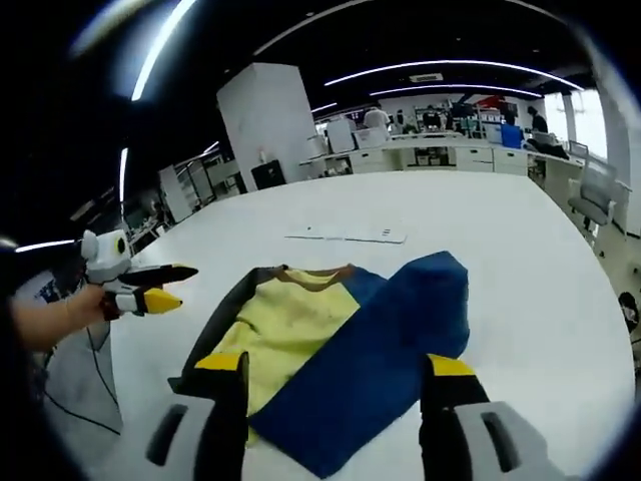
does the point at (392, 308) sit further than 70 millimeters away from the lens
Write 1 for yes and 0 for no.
1
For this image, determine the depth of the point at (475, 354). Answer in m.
0.168 meters
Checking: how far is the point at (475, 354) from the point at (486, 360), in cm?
1.5 centimeters
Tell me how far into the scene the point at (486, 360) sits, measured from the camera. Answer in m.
0.156 meters
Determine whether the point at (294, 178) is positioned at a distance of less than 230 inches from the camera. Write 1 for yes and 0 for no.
1
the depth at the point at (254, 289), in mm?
338 millimeters
